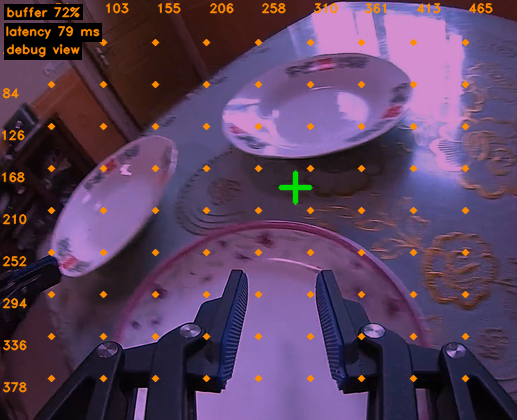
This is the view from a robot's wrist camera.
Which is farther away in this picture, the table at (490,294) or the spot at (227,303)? the table at (490,294)
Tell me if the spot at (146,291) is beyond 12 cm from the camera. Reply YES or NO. YES
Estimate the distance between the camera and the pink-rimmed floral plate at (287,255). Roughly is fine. around 19 cm
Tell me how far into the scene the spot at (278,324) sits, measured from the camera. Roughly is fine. around 16 cm
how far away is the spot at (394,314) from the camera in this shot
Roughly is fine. around 13 cm
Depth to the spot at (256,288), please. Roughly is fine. around 19 cm
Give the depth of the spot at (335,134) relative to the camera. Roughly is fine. around 25 cm
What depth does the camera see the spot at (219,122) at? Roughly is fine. around 36 cm
